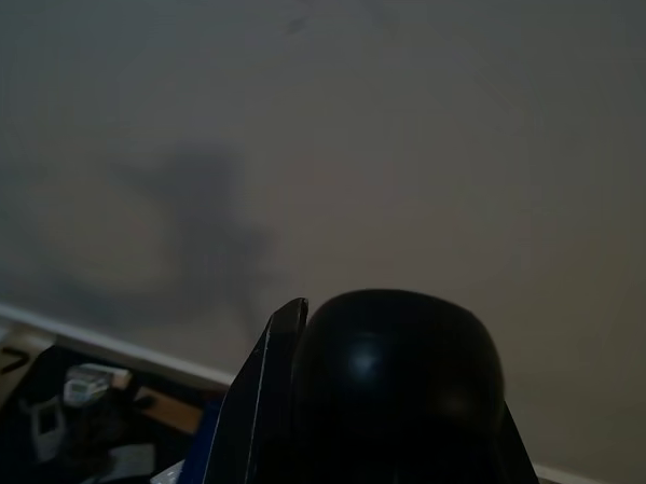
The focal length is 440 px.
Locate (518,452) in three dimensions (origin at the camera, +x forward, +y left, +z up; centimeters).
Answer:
(7.1, -3.1, -3.4)

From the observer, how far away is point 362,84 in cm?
24.1

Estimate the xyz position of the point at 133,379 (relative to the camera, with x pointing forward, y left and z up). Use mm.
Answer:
(781, 342, -247)

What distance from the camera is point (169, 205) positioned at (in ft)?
1.268

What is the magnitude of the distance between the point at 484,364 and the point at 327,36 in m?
0.201

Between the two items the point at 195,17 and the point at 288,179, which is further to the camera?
the point at 288,179

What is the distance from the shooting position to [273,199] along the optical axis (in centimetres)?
33.7

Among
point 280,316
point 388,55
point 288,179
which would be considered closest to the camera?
point 280,316

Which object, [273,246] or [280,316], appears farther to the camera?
[273,246]

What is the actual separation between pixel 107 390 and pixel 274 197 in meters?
0.617

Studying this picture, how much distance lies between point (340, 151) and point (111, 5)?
160 mm

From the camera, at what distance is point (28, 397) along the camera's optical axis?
30.07 inches

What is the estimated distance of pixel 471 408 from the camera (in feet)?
0.221

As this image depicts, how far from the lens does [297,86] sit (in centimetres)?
25.4

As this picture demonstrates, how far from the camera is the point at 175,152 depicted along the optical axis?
0.331 m

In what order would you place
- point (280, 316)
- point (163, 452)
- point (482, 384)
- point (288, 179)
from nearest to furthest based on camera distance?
1. point (482, 384)
2. point (280, 316)
3. point (288, 179)
4. point (163, 452)

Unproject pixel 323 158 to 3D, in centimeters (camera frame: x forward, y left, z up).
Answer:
(29.1, 0.0, 5.6)

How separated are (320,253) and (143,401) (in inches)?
22.50

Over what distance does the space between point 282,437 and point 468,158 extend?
8.91 inches

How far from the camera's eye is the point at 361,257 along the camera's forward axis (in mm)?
356

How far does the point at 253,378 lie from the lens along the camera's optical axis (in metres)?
0.077

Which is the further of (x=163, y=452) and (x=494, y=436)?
(x=163, y=452)

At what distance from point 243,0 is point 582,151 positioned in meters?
0.196
